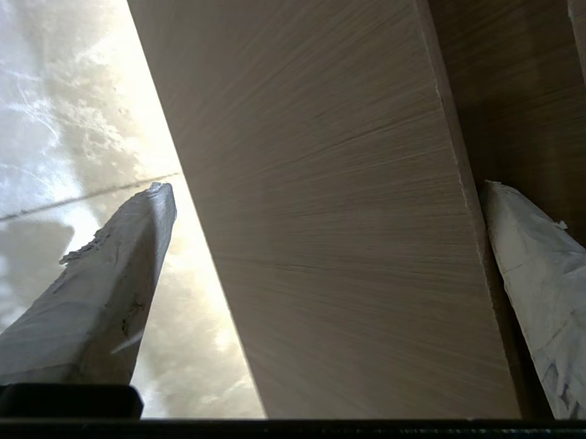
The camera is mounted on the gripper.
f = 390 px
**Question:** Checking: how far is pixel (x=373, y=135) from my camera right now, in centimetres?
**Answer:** It's roughly 12.4 centimetres from the lens.

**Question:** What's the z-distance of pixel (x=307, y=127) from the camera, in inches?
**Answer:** Close to 6.0 inches.

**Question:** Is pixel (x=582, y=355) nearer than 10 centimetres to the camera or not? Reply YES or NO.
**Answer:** YES

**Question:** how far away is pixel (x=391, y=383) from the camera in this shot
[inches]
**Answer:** Around 6.2 inches.

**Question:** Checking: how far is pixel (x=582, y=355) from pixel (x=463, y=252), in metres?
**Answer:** It's about 0.040 metres.

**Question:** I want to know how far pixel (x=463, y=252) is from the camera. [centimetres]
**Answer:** I'd say 10.9 centimetres.

